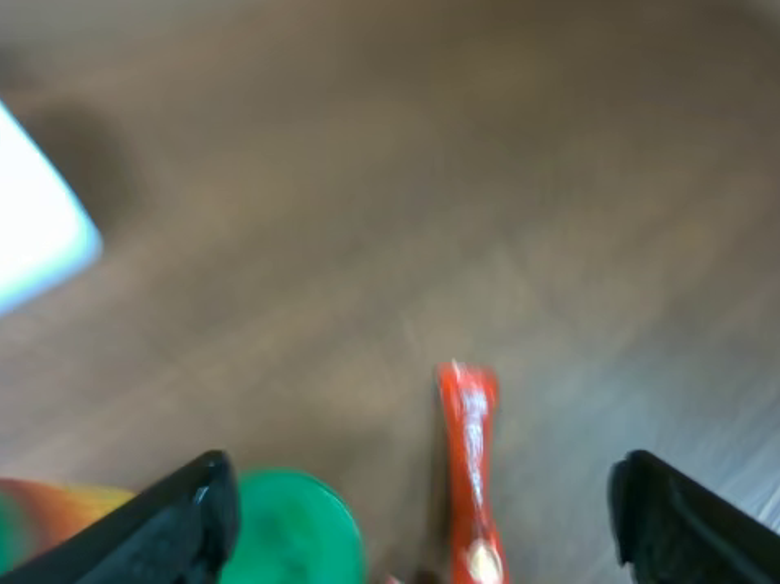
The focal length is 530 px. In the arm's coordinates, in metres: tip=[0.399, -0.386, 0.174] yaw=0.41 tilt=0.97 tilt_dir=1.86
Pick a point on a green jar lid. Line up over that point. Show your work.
Green jar lid: pixel (297, 527)
Spot straight below the gripper: (362, 544)
Offset right in the image ≈ -0.026 m
Offset up in the image ≈ -0.001 m
Image right, in the arm's axes = (cos(yaw), sin(yaw)) = (cos(0.41), sin(0.41)) = (0.917, 0.399)
Image up, in the arm's axes = (-sin(yaw), cos(yaw)) = (-0.399, 0.917)
Move = offset right * image right + offset up * image up = -0.026 * (0.917, 0.399) + (-0.001) * (-0.399, 0.917) = (-0.023, -0.011) m
New position = tip + move = (0.399, -0.386) + (-0.023, -0.011) = (0.376, -0.397) m
Distance to move = sqrt((-0.023)^2 + (-0.011)^2) = 0.025 m
Already lined up (within 0.02 m)? 0.025 >= 0.02, so no
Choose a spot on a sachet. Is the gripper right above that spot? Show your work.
Sachet: pixel (465, 470)
Spot straight below the gripper: (362, 544)
Offset right in the image ≈ 0.051 m
Offset up in the image ≈ 0.035 m
Image right, in the arm's axes = (cos(yaw), sin(yaw)) = (cos(0.41), sin(0.41)) = (0.917, 0.399)
Image up, in the arm's axes = (-sin(yaw), cos(yaw)) = (-0.399, 0.917)
Move = offset right * image right + offset up * image up = 0.051 * (0.917, 0.399) + 0.035 * (-0.399, 0.917) = (0.033, 0.052) m
New position = tip + move = (0.399, -0.386) + (0.033, 0.052) = (0.432, -0.334) m
Distance to move = sqrt(0.033^2 + 0.052^2) = 0.062 m
Lined up (within 0.02 m)? 0.062 >= 0.02, so no
